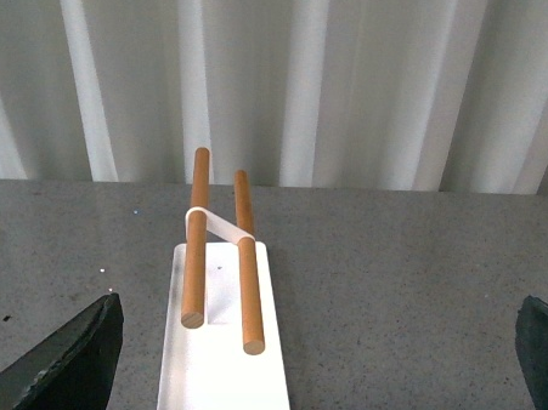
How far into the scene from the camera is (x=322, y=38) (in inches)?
24.04

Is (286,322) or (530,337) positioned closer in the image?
(530,337)

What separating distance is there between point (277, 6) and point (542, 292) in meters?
0.469

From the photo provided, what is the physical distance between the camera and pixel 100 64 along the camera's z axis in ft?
2.016

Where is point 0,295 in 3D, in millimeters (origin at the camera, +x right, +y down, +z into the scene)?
(-291, 96, 509)

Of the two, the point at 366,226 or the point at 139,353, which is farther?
the point at 366,226

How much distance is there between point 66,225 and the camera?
0.626 metres

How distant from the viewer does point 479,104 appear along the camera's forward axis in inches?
28.06

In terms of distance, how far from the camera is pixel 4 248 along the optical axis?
1.904 ft

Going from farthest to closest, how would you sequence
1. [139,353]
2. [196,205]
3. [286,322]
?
1. [286,322]
2. [139,353]
3. [196,205]

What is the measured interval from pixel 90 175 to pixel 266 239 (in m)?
0.317

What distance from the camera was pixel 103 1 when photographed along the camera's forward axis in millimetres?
583

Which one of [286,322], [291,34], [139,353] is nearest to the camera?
[139,353]

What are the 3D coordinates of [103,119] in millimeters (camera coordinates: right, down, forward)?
(-231, -116, 658)

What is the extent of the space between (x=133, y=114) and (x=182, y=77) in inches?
3.61

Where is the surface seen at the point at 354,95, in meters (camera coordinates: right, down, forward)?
(0.113, -0.154, 0.686)

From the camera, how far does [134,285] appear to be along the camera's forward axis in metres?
0.531

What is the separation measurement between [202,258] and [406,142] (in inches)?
17.94

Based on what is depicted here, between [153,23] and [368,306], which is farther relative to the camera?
[153,23]

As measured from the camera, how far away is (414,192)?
75.0 cm

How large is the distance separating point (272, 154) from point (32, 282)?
0.374 m

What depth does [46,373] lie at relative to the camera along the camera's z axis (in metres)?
0.072

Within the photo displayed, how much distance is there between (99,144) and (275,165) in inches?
10.17
